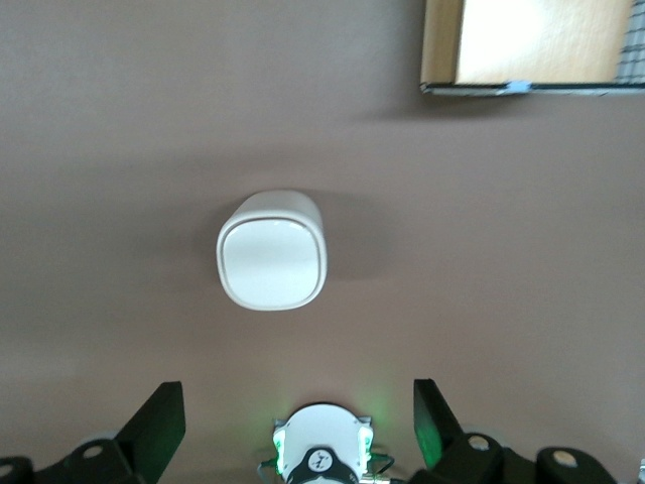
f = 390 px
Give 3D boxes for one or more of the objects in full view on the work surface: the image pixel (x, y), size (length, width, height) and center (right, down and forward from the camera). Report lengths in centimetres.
1. white plastic container: [271, 252], [13.2, 12.8, 13.9], [-6.1, 0.0, 53.7] cm

